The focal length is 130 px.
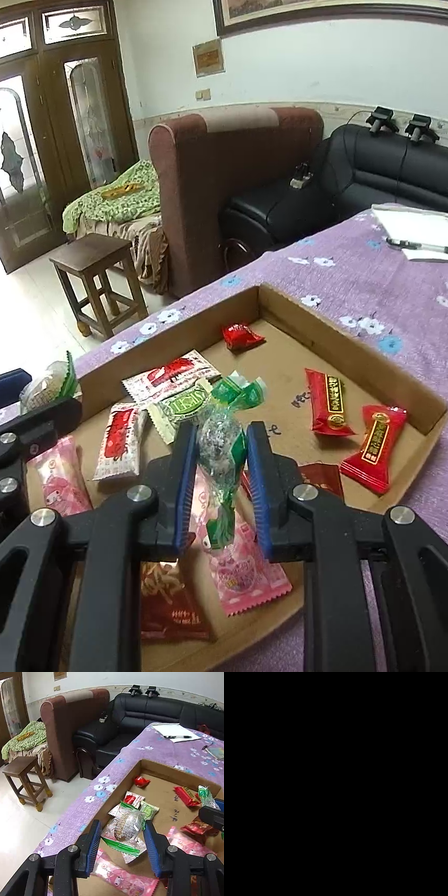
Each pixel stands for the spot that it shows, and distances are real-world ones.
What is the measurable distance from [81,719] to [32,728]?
4.322 ft

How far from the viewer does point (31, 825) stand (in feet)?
3.48

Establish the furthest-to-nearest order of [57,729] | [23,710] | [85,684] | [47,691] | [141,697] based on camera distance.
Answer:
1. [23,710]
2. [47,691]
3. [85,684]
4. [141,697]
5. [57,729]

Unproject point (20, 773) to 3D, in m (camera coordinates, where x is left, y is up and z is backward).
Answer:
(0.742, 0.088, -0.887)

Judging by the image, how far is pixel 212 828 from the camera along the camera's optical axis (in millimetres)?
160

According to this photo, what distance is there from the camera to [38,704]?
6.890 feet

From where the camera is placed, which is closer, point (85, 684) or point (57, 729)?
point (57, 729)

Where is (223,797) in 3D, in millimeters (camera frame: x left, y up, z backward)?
(-223, -26, -198)

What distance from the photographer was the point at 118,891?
0.13 metres

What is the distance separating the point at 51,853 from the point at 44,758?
133.6cm

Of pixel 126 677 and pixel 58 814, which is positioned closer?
pixel 58 814

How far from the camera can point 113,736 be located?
1.35 meters

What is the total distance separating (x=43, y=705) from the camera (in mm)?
894

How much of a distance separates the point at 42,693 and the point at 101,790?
278.9 centimetres

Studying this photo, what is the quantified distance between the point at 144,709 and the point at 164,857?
151.2cm

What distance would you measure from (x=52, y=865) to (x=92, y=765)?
4.356ft

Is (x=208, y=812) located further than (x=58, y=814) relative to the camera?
No

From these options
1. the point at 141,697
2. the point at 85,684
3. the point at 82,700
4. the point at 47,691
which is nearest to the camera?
the point at 82,700

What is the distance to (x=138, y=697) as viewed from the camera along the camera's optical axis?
1274mm

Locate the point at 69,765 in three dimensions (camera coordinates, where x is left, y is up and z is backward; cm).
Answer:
(46.0, 19.6, -137.5)

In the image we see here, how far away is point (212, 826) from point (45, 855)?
8.91 inches

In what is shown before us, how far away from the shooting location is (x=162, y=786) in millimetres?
275

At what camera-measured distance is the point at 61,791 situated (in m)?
1.37
